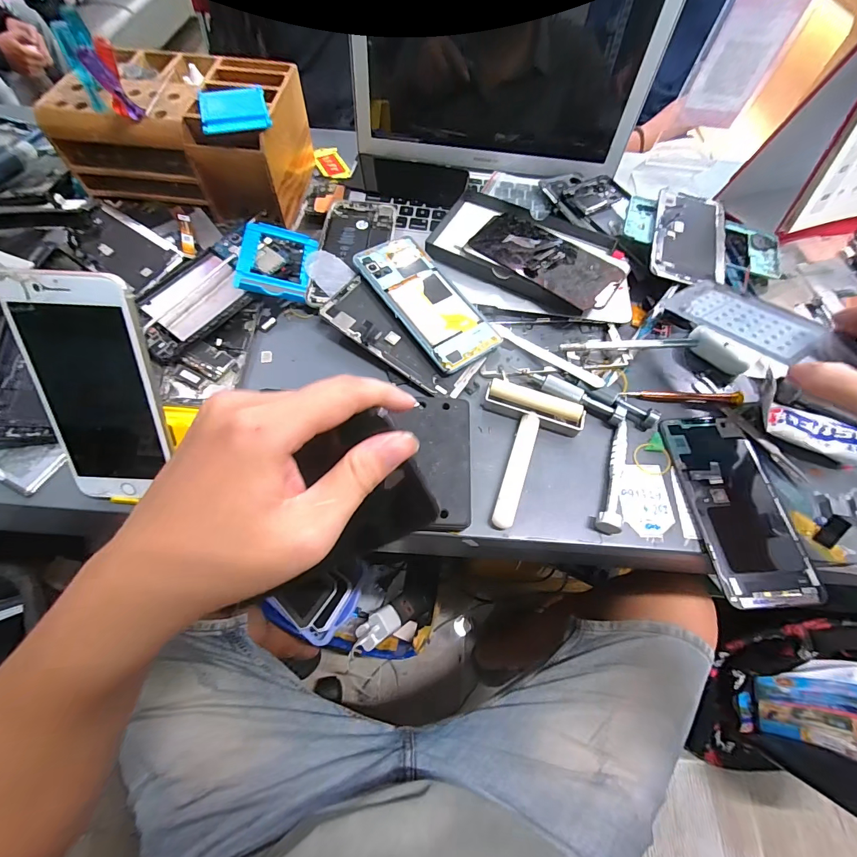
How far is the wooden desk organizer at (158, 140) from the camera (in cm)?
40.7
